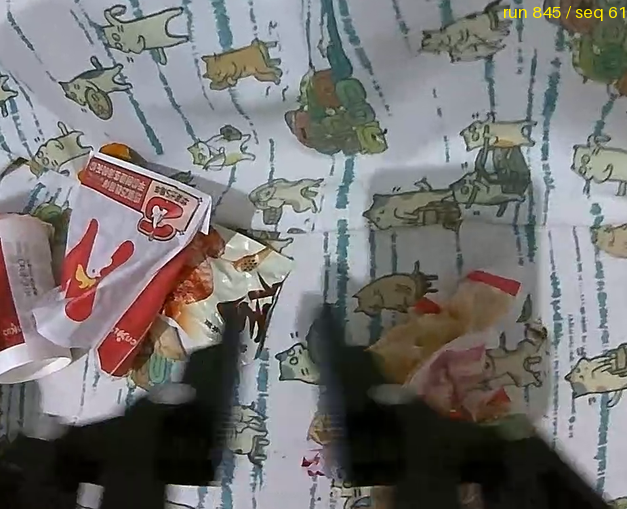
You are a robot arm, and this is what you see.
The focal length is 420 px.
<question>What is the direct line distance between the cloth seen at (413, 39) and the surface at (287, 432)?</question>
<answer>About 8.2 inches.</answer>
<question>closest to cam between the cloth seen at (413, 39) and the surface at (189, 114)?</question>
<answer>The cloth seen at (413, 39).</answer>
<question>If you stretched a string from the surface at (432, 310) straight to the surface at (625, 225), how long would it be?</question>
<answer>About 5.2 inches.</answer>
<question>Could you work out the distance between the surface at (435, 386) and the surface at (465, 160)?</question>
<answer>About 5.0 inches.</answer>
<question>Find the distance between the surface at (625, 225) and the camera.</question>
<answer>About 7.8 inches.</answer>
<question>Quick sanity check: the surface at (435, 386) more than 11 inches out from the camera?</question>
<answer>No.</answer>
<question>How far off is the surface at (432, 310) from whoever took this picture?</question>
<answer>About 8.5 inches.</answer>
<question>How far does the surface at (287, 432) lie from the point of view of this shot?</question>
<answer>About 8.6 inches.</answer>
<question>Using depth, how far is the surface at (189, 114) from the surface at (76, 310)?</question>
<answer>About 5.4 inches.</answer>
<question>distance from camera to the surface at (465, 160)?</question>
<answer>About 8.6 inches.</answer>
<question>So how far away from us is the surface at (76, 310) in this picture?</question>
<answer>About 8.3 inches.</answer>
